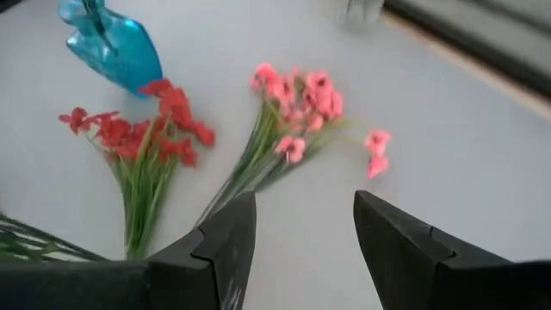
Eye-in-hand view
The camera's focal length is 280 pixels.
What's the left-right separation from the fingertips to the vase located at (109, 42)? The off-center distance of the vase located at (109, 42) from the gripper centerline is 19.7 cm left.
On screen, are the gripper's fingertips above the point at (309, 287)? Yes.
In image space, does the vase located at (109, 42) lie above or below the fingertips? The vase located at (109, 42) appears above the fingertips in the image.
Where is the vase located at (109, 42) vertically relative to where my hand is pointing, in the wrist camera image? For the arm to point straight at the vase located at (109, 42), its up/down shift in the gripper's own frame is 6.8 cm up.
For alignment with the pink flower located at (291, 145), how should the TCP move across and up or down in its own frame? Aligning the claw with the pink flower located at (291, 145) in the gripper's frame takes 0.3 cm right and 4.5 cm down.
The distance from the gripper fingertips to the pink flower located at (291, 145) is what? Right now, the pink flower located at (291, 145) is 21.4 cm from the gripper tips.
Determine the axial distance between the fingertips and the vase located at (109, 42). The forward offset of the vase located at (109, 42) from the gripper's fingertips along the tool axis is 23.0 cm.
